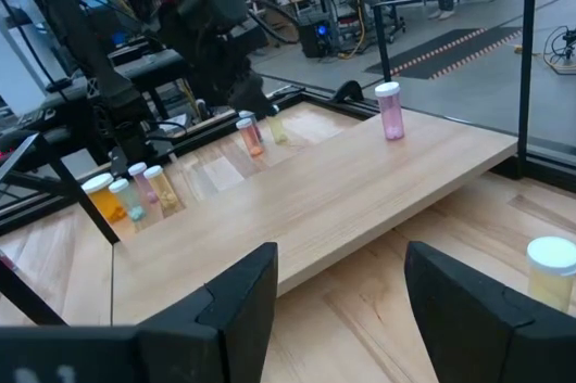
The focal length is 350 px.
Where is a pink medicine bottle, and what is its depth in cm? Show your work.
Pixel: (386, 90)
Endpoints: (386, 83), (392, 139)
Size in the image = sqrt((392 - 386)^2 + (139 - 83)^2) = 56 px
Actual size: about 6.5 cm
Distance = focal length * actual size / size in the image = 350 * 6.5 / 56 = 40.6 cm
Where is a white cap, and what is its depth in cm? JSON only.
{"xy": [552, 251], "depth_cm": 20.4}
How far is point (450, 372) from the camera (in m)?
0.078
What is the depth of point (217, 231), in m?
0.356
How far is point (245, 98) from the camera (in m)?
0.489
